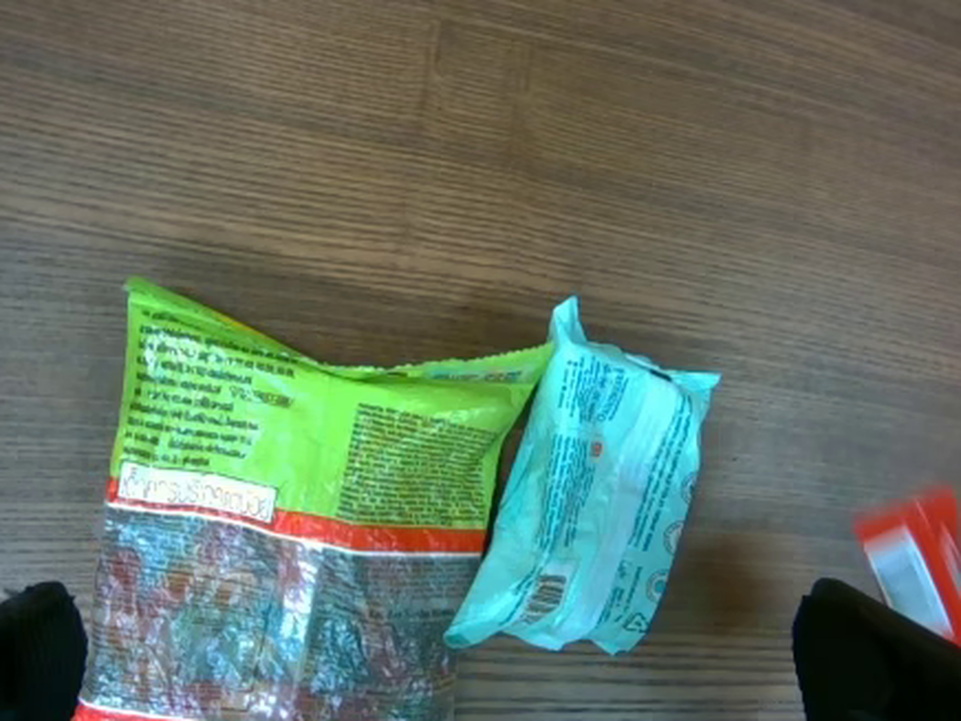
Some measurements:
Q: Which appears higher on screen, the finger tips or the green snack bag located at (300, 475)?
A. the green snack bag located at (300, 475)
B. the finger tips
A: A
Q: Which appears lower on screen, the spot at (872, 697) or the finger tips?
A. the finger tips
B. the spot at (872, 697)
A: B
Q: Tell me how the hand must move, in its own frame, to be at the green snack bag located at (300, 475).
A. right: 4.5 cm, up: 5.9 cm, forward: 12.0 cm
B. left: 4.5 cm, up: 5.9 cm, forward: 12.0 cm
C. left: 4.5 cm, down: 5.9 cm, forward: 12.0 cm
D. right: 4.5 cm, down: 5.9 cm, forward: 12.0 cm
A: C
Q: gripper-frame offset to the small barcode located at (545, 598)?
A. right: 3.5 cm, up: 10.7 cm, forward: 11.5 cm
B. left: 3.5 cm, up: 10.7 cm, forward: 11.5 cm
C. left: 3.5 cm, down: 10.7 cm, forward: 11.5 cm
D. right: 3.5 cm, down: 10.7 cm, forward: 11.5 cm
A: D
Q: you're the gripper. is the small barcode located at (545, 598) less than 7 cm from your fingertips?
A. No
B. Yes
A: A
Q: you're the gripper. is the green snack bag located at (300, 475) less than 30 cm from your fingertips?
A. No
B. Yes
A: B
